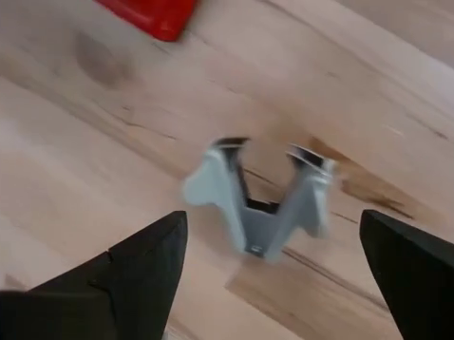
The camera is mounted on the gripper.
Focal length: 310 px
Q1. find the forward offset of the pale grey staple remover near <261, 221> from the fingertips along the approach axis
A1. 0.9 centimeters

